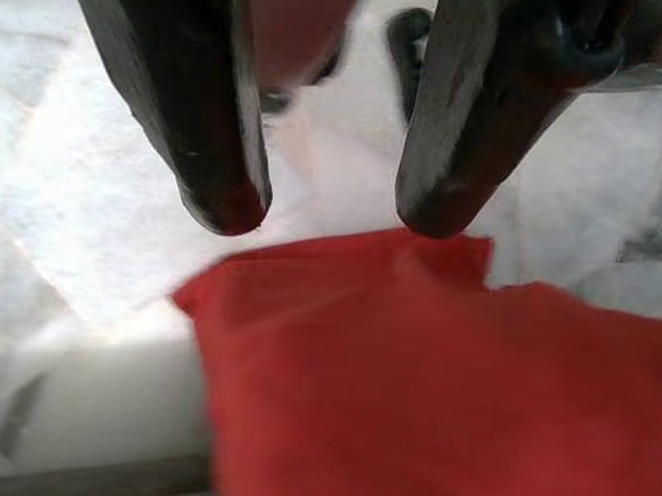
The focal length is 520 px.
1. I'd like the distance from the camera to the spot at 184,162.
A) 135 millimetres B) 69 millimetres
B) 69 millimetres
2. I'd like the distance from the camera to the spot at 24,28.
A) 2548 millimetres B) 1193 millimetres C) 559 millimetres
C) 559 millimetres
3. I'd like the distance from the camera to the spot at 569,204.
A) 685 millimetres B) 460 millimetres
A) 685 millimetres
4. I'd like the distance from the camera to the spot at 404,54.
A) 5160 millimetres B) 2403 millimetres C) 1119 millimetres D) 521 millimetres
D) 521 millimetres
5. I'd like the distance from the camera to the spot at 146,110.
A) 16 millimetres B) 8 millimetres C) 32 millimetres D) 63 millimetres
D) 63 millimetres
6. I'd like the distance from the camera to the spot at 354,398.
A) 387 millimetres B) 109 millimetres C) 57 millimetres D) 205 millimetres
D) 205 millimetres
